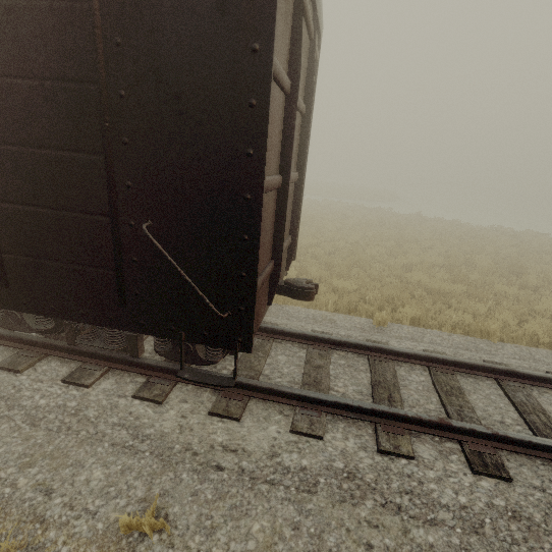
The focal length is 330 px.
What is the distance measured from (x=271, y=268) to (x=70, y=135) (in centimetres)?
217

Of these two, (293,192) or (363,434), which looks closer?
(363,434)

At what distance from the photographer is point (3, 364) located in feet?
14.1

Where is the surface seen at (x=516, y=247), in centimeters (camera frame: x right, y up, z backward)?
(1250, 141, -1688)

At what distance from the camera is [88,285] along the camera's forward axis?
325 cm

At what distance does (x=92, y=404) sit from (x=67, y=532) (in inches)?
55.0

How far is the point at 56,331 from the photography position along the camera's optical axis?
15.3ft

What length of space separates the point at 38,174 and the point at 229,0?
7.03ft

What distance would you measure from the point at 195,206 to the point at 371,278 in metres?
8.78

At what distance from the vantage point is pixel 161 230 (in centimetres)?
292

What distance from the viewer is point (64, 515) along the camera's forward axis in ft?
9.11

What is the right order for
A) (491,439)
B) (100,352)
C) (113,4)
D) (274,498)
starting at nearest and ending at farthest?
1. (113,4)
2. (274,498)
3. (491,439)
4. (100,352)

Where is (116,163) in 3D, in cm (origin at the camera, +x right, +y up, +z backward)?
(-133, 93, -280)

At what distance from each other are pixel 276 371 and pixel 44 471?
2.85 metres

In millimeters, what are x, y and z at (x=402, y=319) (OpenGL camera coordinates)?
(3044, -1056, -7742)

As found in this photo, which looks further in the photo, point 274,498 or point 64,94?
point 274,498

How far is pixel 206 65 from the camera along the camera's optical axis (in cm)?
244

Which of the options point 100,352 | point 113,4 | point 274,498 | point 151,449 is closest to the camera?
point 113,4

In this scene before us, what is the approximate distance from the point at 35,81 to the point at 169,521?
3861 millimetres

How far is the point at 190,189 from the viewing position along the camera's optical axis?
2.75 meters

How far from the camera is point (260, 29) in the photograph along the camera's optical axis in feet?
7.59

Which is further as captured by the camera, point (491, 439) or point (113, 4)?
point (491, 439)

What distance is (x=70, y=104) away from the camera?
2.72 meters
